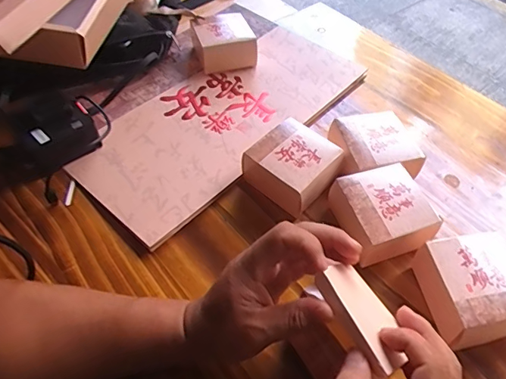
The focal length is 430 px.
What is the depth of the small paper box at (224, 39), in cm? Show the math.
Edges: (192, 42), (257, 42)
True span ≈ 10.0 cm
Span in the image = 257 - 192 = 65 px
Depth = focal length * true span / span in the image = 430 * 10.0 / 65 = 66.2 cm
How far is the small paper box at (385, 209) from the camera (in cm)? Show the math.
Edges: (360, 172), (404, 254)
True span ≈ 10.2 cm
Span in the image = sqrt((404 - 360)^2 + (254 - 172)^2) = 93 px
Depth = focal length * true span / span in the image = 430 * 10.2 / 93 = 47.2 cm
